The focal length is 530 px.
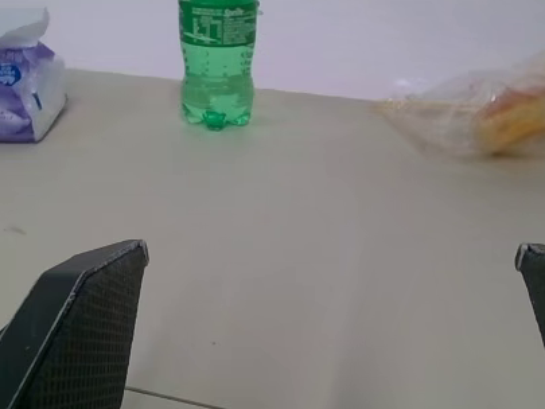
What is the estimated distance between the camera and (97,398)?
75 mm

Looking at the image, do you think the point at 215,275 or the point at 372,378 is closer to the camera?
the point at 372,378

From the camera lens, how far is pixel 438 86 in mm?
560

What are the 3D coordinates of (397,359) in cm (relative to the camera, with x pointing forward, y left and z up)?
(22.3, -5.3, -6.5)

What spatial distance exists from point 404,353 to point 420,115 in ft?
1.086

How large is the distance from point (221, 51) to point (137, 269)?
0.377 m

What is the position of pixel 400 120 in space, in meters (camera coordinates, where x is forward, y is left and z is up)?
(0.516, -0.122, 0.080)

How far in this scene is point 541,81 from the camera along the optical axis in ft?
1.467

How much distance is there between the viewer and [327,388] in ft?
0.675

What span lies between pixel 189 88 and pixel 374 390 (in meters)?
0.340

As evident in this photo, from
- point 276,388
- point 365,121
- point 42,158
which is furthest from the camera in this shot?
point 365,121

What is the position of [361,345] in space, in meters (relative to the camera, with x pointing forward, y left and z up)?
(0.230, -0.038, -0.061)

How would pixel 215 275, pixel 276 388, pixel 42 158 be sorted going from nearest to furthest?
pixel 276 388
pixel 215 275
pixel 42 158

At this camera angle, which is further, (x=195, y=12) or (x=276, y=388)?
(x=195, y=12)

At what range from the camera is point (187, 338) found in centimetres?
22.4

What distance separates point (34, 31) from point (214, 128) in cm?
16.7

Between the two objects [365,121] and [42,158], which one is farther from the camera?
[365,121]

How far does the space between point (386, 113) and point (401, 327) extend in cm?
33.6

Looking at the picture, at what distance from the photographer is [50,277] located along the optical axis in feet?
0.246

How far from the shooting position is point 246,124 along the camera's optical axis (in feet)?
1.641

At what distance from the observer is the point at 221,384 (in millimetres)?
202

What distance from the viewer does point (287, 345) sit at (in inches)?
8.88

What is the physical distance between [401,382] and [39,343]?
17.7cm
